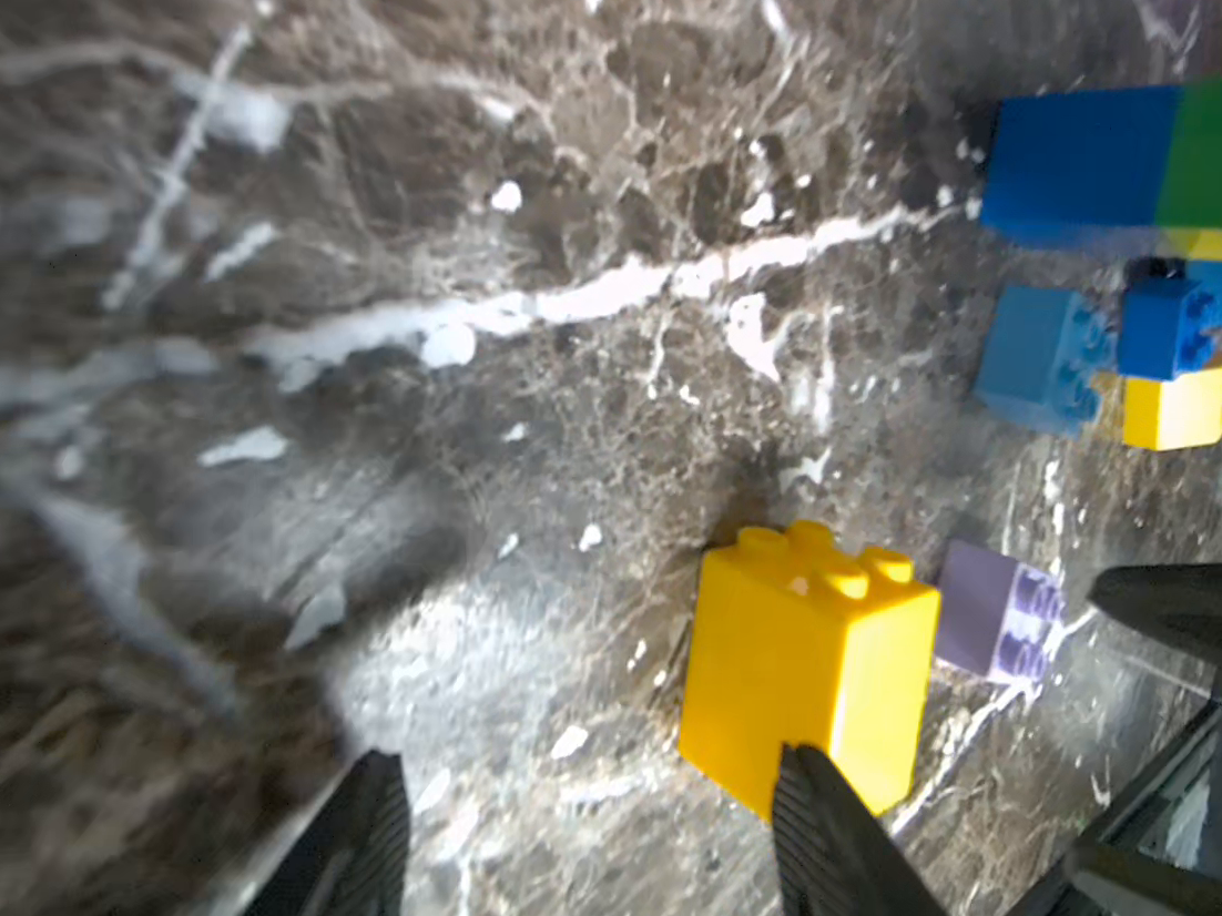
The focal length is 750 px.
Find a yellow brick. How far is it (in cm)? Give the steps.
Position in the image: (810, 660)
Edge pixels: (690, 657), (925, 690)
Size in pixels = sqrt((925 - 690)^2 + (690 - 657)^2) = 237 px
Physical size ≈ 4.3 cm
Depth = focal length * physical size / size in pixels = 750 * 4.3 / 237 = 13.6 cm
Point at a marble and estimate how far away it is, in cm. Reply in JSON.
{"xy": [262, 161], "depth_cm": 8.3}
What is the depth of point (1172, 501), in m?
0.402
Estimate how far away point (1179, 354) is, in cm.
28.5
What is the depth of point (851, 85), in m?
0.153
